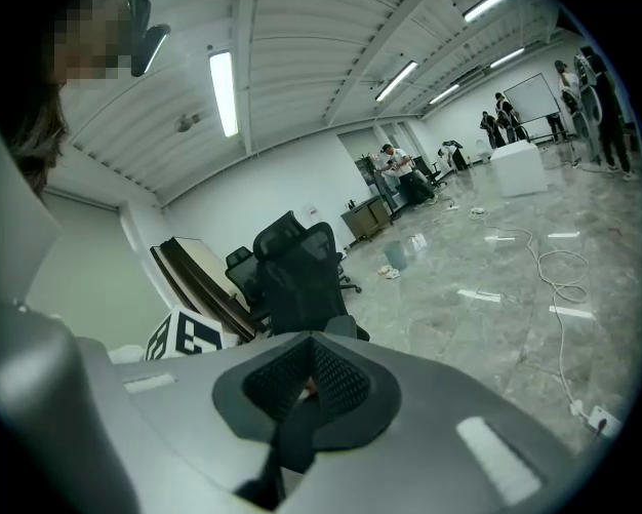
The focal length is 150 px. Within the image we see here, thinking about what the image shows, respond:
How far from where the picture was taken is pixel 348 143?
137.74 inches

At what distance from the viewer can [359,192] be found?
3.517 meters

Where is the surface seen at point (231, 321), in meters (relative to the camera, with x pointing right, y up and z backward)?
(-1.274, -0.931, -1.933)

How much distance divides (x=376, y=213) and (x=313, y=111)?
2553 mm

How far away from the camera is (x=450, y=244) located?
1491mm

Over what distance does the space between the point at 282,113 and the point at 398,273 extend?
3.212 metres

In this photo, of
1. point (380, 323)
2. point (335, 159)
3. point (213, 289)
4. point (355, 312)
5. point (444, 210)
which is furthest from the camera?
point (335, 159)

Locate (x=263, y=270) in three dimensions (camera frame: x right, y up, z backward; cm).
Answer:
(-33.6, -7.8, -86.5)

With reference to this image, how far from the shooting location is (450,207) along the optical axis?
226.2cm

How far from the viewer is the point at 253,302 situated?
189.6cm

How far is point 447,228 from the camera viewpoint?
5.929ft

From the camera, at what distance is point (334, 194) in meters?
3.301

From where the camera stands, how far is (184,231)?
2.331 meters

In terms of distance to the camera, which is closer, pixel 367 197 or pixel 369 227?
pixel 369 227

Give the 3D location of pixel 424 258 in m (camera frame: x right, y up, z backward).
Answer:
(1.177, -0.014, -1.600)

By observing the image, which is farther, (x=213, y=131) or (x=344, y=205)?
(x=344, y=205)

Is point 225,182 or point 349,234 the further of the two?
point 349,234

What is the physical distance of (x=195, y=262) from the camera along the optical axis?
173.9cm

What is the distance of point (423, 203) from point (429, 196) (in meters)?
0.244

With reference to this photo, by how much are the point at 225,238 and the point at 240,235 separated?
0.301m

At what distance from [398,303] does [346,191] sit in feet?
9.405

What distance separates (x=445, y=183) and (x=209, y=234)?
253.77 inches

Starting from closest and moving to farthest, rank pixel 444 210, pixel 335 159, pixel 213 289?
pixel 213 289
pixel 444 210
pixel 335 159
